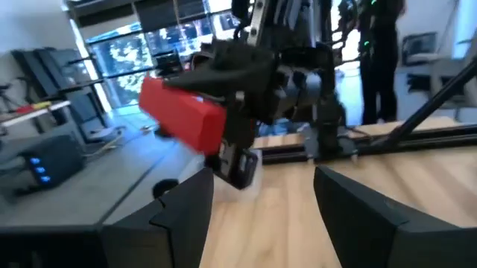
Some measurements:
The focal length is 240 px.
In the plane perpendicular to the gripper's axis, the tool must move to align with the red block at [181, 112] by 4 cm to the left and 2 cm up.
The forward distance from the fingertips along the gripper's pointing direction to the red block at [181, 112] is 4 cm.
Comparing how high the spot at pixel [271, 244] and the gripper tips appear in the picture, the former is lower.
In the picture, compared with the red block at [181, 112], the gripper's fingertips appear lower.
